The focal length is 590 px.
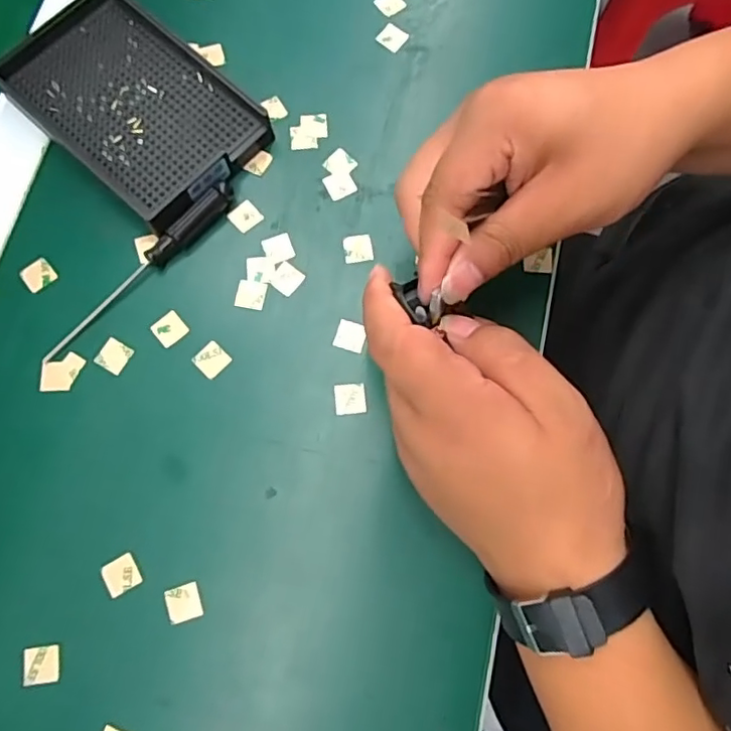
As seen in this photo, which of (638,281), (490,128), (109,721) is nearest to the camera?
(490,128)

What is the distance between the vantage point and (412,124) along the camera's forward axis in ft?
1.118

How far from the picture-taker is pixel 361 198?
33.0 centimetres

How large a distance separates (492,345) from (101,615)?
0.726ft

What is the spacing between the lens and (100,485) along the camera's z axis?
11.67 inches

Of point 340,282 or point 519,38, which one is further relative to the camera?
point 519,38

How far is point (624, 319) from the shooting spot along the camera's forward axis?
1.043 ft

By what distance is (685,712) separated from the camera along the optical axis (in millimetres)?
232

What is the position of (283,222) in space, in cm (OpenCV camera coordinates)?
(-4.6, -8.1, 32.7)

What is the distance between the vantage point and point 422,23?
1.171 ft

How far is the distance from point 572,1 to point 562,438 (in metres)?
0.297

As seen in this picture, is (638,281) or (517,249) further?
(638,281)

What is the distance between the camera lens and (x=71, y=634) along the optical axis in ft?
0.927

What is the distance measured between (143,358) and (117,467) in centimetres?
5.6

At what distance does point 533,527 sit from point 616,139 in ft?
0.509

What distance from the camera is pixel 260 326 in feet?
1.030

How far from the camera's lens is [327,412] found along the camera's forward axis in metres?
0.305

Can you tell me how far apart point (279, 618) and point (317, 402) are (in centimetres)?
10.4

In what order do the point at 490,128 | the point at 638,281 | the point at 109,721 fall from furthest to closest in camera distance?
the point at 638,281, the point at 109,721, the point at 490,128

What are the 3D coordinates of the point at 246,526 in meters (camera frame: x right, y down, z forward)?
(-0.059, 0.078, 0.293)

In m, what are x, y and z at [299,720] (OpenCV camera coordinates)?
(-0.030, 0.161, 0.277)

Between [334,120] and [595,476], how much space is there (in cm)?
24.2

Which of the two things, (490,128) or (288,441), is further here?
(288,441)
